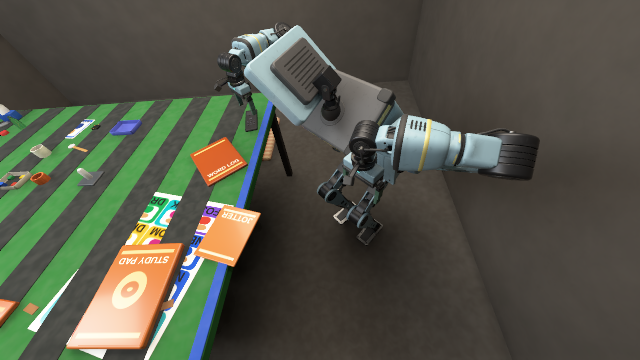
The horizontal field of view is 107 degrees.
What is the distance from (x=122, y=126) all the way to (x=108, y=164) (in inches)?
13.48

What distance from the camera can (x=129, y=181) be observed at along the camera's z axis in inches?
45.01

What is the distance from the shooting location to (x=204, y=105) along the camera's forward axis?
1.50 m

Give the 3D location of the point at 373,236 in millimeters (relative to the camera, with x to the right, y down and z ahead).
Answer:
(363, 383, 1610)

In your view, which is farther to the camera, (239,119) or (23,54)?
(23,54)

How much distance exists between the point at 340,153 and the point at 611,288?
1.71 meters

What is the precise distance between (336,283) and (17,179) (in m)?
1.81

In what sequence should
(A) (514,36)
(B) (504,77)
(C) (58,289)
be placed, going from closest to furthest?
(C) (58,289) < (A) (514,36) < (B) (504,77)

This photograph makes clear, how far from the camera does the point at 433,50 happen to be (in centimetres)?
201.8

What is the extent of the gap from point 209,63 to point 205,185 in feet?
7.63

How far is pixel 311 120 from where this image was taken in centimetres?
89.3

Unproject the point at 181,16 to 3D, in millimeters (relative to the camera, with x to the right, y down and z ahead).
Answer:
(-1406, -1659, 2409)

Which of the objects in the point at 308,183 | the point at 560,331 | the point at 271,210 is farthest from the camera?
the point at 308,183

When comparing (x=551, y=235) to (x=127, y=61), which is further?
(x=127, y=61)

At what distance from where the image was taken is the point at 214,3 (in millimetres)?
2311

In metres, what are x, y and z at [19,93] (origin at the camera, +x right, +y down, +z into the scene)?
(-3.482, -1.002, 2.750)

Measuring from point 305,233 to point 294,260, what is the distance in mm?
204

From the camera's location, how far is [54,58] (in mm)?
2800

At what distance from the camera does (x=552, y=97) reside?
2.924 ft

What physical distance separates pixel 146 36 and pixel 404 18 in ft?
8.93

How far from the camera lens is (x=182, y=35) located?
100.29 inches

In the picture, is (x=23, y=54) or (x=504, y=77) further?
(x=23, y=54)

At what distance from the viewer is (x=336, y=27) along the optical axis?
2.43 m
